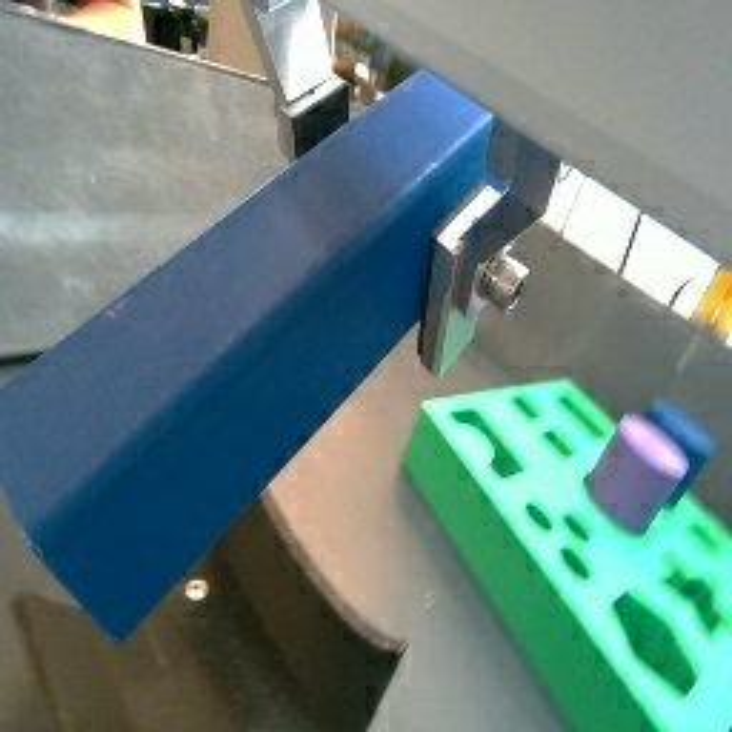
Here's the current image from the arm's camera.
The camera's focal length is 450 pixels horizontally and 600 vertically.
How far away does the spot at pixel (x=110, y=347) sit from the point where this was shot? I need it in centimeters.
10.0
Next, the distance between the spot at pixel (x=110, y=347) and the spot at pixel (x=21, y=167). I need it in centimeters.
32.0
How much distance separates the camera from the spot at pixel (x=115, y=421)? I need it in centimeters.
9.2
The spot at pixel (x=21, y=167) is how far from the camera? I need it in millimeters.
330
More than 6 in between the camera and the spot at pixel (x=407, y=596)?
Yes.
